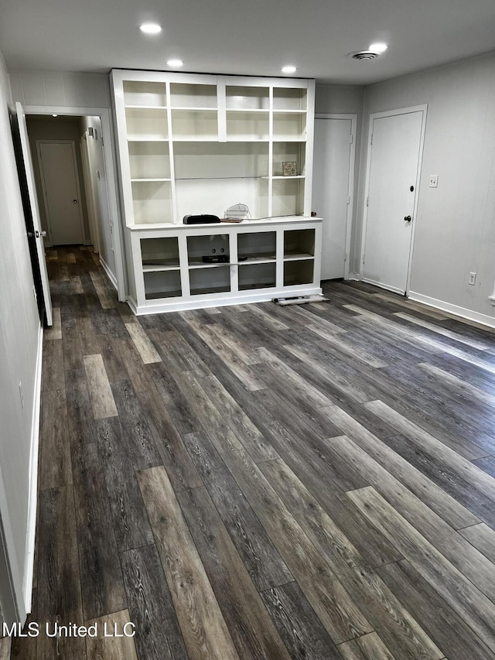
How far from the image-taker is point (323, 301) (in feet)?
18.2

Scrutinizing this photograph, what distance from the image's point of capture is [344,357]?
389 centimetres

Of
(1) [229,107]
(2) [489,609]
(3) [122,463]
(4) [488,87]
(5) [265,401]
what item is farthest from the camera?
(1) [229,107]

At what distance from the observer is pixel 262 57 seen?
425 centimetres

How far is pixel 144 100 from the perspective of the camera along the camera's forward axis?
16.4 ft

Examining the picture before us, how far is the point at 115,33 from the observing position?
11.3ft

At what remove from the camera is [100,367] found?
3721mm

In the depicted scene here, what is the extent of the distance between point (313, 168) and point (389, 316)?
2.26 m

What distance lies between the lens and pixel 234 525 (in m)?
2.05

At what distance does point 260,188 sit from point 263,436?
12.5 ft

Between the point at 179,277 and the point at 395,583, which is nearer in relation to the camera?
the point at 395,583

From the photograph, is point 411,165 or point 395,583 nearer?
point 395,583

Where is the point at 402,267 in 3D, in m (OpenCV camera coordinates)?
(1.86, -0.75, 5.71)

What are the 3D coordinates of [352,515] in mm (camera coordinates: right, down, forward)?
(465, 823, 2107)

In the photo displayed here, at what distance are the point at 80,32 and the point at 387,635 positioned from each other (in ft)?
13.1

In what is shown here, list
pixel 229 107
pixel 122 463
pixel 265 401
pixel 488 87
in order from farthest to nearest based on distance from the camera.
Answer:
pixel 229 107, pixel 488 87, pixel 265 401, pixel 122 463

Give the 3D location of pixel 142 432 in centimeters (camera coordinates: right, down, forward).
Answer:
(-61, 60, 278)

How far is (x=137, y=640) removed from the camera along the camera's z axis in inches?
60.6

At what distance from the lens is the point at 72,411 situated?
3.03m

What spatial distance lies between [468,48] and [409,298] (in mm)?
2581

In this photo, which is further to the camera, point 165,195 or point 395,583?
point 165,195

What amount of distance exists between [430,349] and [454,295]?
48.6 inches

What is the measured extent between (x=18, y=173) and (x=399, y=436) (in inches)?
171
